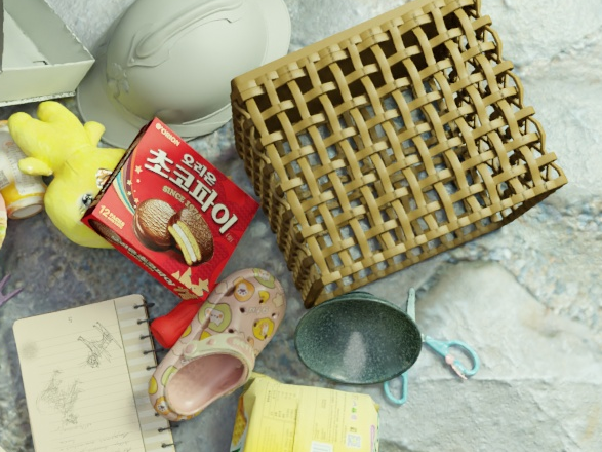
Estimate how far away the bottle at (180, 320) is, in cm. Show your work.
Opposite edges: (202, 297), (163, 348)
Actual size parallel to the image plane ≈ 7.2 cm
Size in the image = √((202 − 163)² + (348 − 297)²) = 64 px
Focal length ≈ 940 px
Distance = focal length × actual size ÷ size in the image = 940 × 7.2 ÷ 64 = 105.8 cm
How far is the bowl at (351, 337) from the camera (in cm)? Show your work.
Opposite edges: (294, 339), (422, 339)
Actual size parallel to the image plane ≈ 14.0 cm
Size in the image = 422 − 294 = 128 px
Distance = focal length × actual size ÷ size in the image = 940 × 14.0 ÷ 128 = 102.8 cm
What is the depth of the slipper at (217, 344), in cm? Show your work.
Opposite edges: (272, 275), (167, 419)
Actual size parallel to the image plane ≈ 19.3 cm
Size in the image = √((272 − 167)² + (419 − 275)²) = 178 px
Distance = focal length × actual size ÷ size in the image = 940 × 19.3 ÷ 178 = 101.9 cm
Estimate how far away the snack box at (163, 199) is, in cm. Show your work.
Opposite edges: (114, 167), (231, 255)
Actual size parallel to the image plane ≈ 15.8 cm
Size in the image = √((231 − 114)² + (255 − 167)²) = 146 px
Distance = focal length × actual size ÷ size in the image = 940 × 15.8 ÷ 146 = 101.7 cm
